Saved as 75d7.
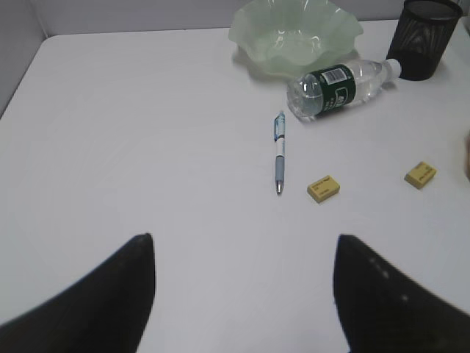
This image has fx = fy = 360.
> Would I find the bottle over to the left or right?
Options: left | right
right
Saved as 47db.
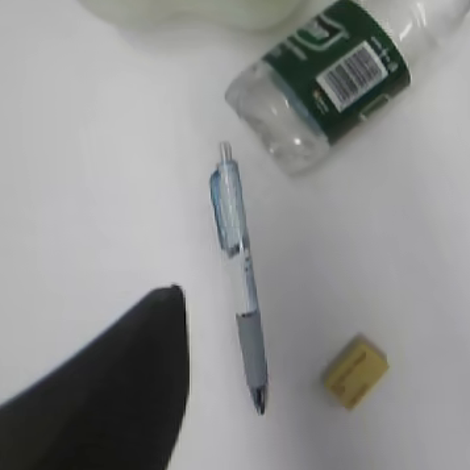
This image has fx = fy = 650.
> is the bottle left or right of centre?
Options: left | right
right
